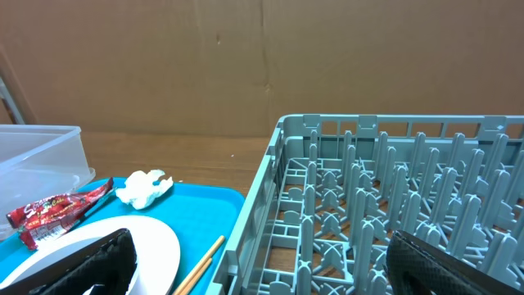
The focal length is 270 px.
Prompt: To set a block down between the red wrapper and the white tissue in the image, which side of the white tissue should it go on, left or right?
Response: Left

Prompt: With image x growing to the right, if the target is the white tissue and the gripper is at the red wrapper, is the error (target x minus gripper x) negative or positive?
Response: Positive

Prompt: Which side edge of the image is the plate at (155, 241) not close to, left or right?
Response: Right

Prompt: Suppose the image is mirrored so that its left and right trade places. Is the plate at (155, 241) then on the left or right side?
Response: Right

